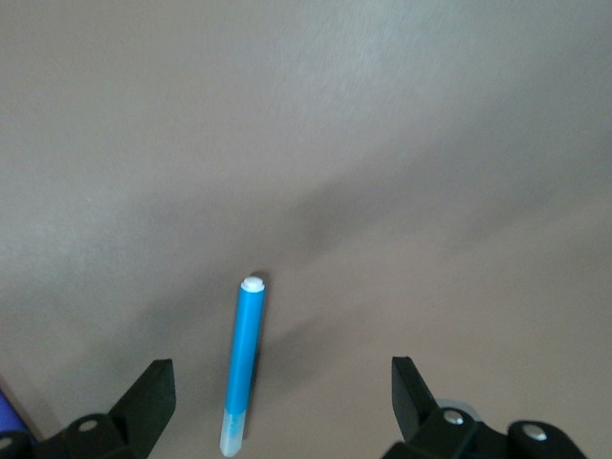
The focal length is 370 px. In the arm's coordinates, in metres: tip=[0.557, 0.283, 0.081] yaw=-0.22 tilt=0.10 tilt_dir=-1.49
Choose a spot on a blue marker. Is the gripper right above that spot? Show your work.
Blue marker: pixel (251, 289)
Going straight down, the gripper lands at: (286, 291)
Offset right in the picture ≈ -0.021 m
Offset up in the picture ≈ 0.009 m
Picture right, in the arm's axes = (cos(yaw), sin(yaw)) = (cos(-0.22), sin(-0.22)) = (0.976, -0.218)
Picture up, in the arm's axes = (-sin(yaw), cos(yaw)) = (0.218, 0.976)
Move = offset right · picture right + offset up · picture up = -0.021 · (0.976, -0.218) + 0.009 · (0.218, 0.976) = (-0.019, 0.013) m
New position = tip + move = (0.557, 0.283) + (-0.019, 0.013) = (0.538, 0.296) m
Distance to move = √((-0.019)² + 0.013²) = 0.023 m
Lined up (within 0.02 m)? 0.023 ≥ 0.02, so no
